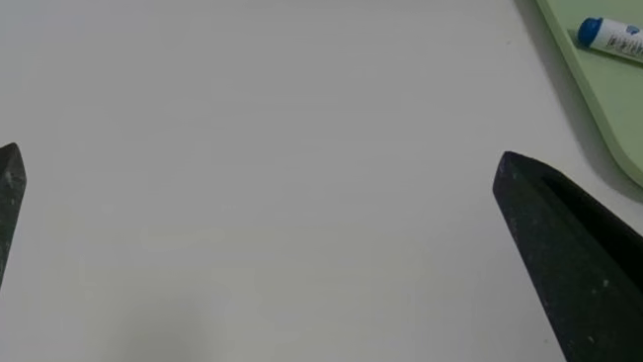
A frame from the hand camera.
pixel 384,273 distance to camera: 11.3 inches
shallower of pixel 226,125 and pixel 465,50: pixel 226,125
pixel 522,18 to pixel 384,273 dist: 7.6 inches
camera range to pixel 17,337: 9.7 inches
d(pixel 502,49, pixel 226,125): 6.4 inches
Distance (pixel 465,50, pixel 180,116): 6.5 inches
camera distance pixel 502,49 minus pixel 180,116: 2.1 inches
